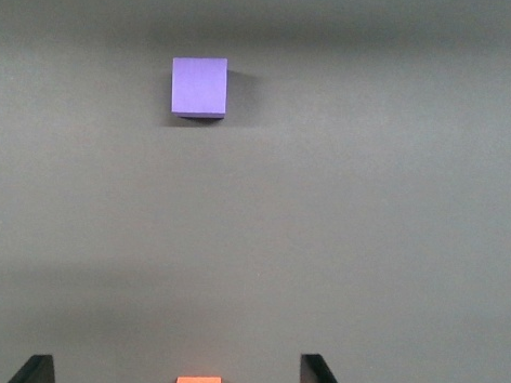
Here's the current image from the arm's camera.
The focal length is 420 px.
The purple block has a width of 59mm.
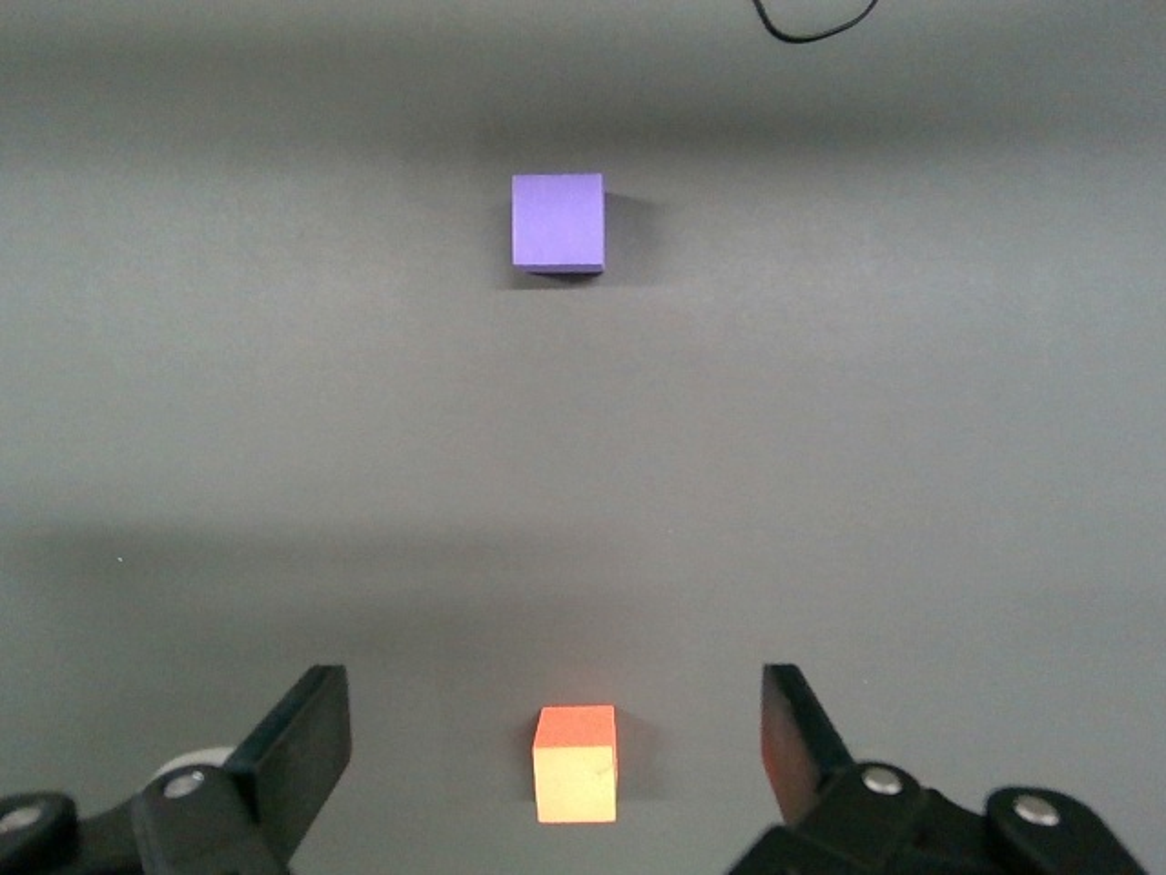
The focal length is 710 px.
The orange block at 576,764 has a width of 63mm.
